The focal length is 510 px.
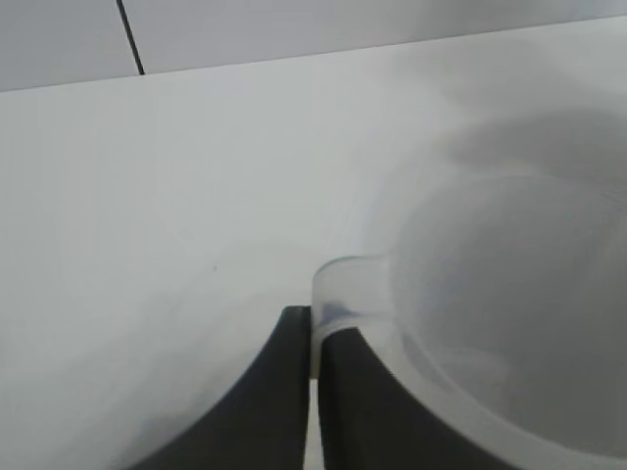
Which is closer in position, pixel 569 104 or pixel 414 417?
pixel 414 417

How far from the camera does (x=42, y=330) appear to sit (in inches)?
8.55

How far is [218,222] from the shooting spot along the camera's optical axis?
0.846 feet

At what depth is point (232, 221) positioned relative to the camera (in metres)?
0.258

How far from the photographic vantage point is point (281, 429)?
0.070 metres

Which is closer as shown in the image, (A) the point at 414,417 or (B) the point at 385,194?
(A) the point at 414,417

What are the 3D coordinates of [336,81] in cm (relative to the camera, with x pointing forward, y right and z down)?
(35.1, 1.2, -9.7)

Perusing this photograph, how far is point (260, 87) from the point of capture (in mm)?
350

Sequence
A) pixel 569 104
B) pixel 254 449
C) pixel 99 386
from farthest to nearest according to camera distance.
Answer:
pixel 569 104 > pixel 99 386 > pixel 254 449

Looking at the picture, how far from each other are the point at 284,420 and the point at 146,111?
30.2 centimetres

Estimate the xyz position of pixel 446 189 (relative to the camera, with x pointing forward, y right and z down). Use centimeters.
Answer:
(26.6, 6.6, -1.7)

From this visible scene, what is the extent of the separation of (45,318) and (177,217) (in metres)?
0.075

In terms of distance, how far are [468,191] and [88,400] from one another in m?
0.199

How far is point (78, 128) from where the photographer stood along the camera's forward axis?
0.325 meters

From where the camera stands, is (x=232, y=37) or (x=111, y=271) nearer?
(x=111, y=271)

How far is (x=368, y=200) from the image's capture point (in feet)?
0.858

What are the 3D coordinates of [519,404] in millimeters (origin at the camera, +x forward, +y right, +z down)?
(186, 73, 67)

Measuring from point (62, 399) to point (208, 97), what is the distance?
0.704 feet

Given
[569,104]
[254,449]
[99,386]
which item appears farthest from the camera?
[569,104]

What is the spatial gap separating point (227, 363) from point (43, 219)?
13.8 cm

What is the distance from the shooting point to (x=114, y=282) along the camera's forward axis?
0.766 feet

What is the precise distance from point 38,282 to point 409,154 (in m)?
0.199

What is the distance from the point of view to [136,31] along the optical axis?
1.159 ft
